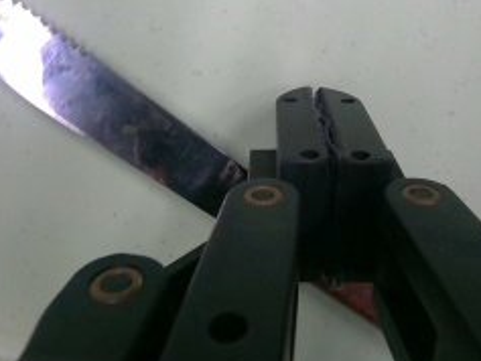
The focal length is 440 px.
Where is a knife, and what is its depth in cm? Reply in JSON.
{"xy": [57, 92], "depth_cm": 9.7}
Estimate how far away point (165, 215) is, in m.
0.102
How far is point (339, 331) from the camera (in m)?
0.112
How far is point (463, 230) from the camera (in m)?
0.065
